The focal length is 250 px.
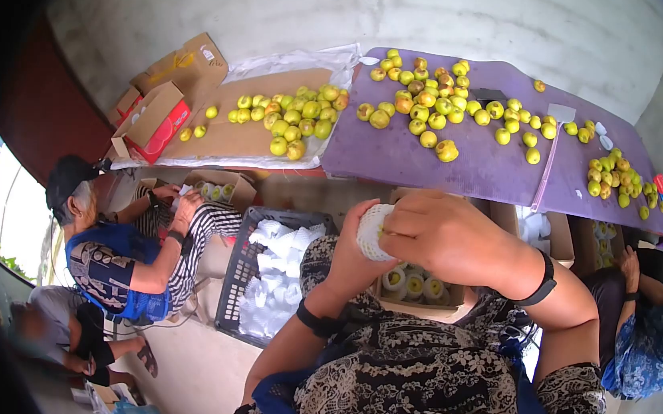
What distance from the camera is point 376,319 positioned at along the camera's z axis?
1.691 ft

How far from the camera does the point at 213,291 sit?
109.2 cm

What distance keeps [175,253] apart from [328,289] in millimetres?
586

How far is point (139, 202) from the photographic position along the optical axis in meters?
0.865

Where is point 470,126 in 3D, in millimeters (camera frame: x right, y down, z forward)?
(485, -292, 737)

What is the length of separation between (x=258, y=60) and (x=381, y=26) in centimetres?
75.7

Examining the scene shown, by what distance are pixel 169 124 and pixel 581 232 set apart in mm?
2010

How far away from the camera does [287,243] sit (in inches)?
35.36

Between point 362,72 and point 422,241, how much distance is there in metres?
1.030

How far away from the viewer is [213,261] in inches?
46.68

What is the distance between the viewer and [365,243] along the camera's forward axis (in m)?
0.316

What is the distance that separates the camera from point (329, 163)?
2.514ft

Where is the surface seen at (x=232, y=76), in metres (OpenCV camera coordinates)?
(-0.658, -0.834, 1.325)

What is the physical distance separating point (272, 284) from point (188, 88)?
4.718ft

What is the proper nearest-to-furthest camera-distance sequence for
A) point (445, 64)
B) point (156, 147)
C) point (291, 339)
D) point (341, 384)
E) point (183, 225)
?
1. point (341, 384)
2. point (291, 339)
3. point (183, 225)
4. point (445, 64)
5. point (156, 147)

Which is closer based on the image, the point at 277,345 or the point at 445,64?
the point at 277,345

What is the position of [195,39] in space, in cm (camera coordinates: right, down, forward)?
(-91.6, -107.8, 113.0)

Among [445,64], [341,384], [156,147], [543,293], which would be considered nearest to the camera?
[543,293]

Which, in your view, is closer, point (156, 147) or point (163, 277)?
point (163, 277)

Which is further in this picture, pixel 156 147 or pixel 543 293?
pixel 156 147

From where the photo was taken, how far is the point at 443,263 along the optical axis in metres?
0.183

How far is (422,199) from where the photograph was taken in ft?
0.700

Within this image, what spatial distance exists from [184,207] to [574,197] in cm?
133.1
